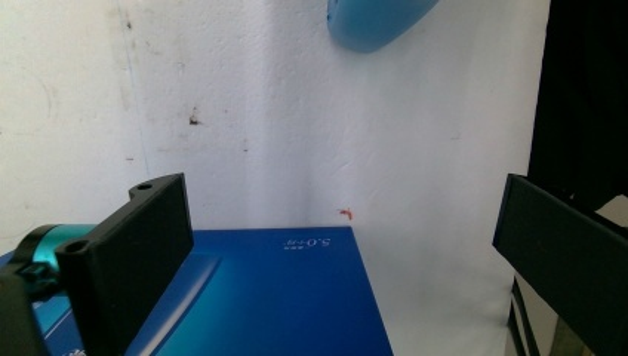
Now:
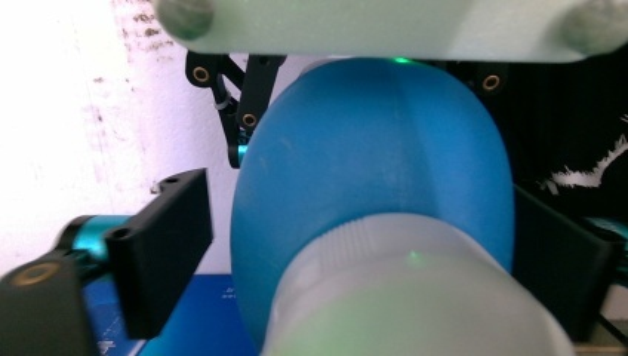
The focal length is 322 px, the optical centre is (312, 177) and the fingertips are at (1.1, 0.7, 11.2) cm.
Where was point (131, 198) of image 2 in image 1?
[165, 130]
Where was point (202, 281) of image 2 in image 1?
[248, 234]
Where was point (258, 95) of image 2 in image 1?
out of view
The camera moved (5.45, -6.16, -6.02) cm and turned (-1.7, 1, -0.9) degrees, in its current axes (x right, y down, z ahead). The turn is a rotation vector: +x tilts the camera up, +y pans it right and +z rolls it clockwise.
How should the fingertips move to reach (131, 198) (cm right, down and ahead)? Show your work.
In image 1: (165, 130)
Lens distortion: small
Without the rotation = (165, 130) rotated by (1.7, -1, 0.9) degrees = (158, 117)
Shift in y = 117 − 198 = -81 px
Pixels from centre = 117 − 177 = -60 px
Depth = (focal length × move down − pixels from centre × move ahead) / shift = (322 × (-6.16) − (-60) × (-6.02)) / (-81) = (-1983.52 − 361.2) / (-81) = -2344.72 / (-81) = 28.9 cm
Right of the camera ≈ -16.4 cm
Down from the camera ≈ 1.9 cm
From the fingertips = (right, down, depth) − fingertips = (-16.4, 1.9, 28.9) − (1.1, 0.7, 11.2) = (-17.5, 1.2, 17.7) cm
Between the fingers? no
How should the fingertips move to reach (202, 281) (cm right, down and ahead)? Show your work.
In image 1: (248, 234)
Lens distortion: small
Without the rotation = (248, 234) rotated by (1.7, -1, 0.9) degrees = (242, 223)
Shift in y = 223 − 281 = -58 px
Pixels from centre = 223 − 177 = 46 px
Depth = (focal length × move down − pixels from centre × move ahead) / shift = (322 × (-6.16) − 46 × (-6.02)) / (-58) = (-1983.52 − (-276.92)) / (-58) = -1706.6 / (-58) = 29.4 cm
Right of the camera = (x − centre x) × depth / focal length = (202 − 312) × 29.4 / 322 = -10.0 cm
Down from the camera = (y − centre y) × depth / focal length = (281 − 177) × 29.4 / 322 = 9.5 cm
From the fingertips = (right, down, depth) − fingertips = (-10.0, 9.5, 29.4) − (1.1, 0.7, 11.2) = (-11.1, 8.8, 18.2) cm
Between the fingers? no
